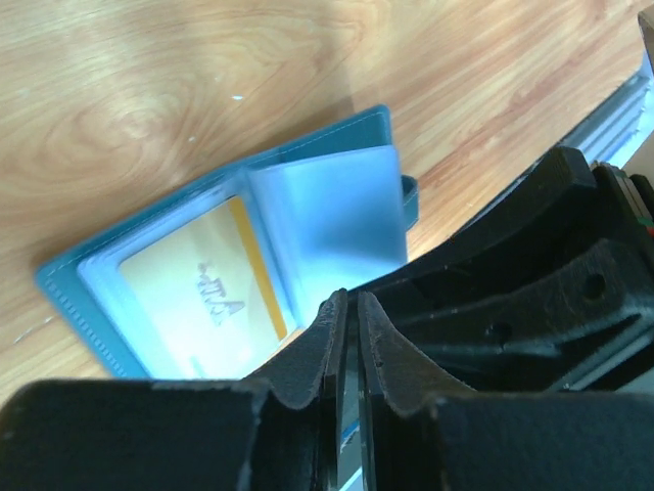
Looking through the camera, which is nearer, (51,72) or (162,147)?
(51,72)

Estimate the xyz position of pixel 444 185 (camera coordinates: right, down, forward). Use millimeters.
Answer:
(81, -41, 302)

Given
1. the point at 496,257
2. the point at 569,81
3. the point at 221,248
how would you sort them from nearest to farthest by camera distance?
the point at 496,257 < the point at 221,248 < the point at 569,81

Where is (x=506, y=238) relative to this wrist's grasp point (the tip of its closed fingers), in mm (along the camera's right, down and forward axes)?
(55, -21, 4)

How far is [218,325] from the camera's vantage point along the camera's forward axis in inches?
7.82

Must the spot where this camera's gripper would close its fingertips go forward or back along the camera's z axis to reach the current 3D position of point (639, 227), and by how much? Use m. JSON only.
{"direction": "back", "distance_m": 0.026}

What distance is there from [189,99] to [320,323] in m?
0.10

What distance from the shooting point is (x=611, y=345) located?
0.390 ft

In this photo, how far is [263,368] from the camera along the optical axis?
86mm

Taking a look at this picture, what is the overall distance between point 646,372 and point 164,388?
13.9cm

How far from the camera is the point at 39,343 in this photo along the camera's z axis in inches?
6.37

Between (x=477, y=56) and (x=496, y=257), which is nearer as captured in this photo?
(x=496, y=257)

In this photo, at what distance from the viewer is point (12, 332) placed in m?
0.15

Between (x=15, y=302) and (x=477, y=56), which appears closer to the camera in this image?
(x=15, y=302)

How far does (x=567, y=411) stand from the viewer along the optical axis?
0.03 meters

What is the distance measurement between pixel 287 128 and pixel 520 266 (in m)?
0.12

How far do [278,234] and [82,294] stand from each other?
7.9 cm

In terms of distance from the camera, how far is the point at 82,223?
0.515 feet

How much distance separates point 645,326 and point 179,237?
0.15 m

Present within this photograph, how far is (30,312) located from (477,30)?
27.1 cm

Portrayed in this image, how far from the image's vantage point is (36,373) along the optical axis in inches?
6.48

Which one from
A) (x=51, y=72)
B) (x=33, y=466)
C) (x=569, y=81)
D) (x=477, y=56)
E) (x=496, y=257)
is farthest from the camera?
(x=569, y=81)

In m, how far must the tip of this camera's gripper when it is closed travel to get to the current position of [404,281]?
0.03

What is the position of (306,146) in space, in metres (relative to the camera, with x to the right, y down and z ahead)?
(-0.009, -0.043, 0.193)

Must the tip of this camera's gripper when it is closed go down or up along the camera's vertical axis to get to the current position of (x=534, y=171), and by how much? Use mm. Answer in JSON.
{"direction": "up", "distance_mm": 45}

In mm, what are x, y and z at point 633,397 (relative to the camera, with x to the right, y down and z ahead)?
(23, 12, 32)

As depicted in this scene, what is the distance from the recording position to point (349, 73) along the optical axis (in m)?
0.21
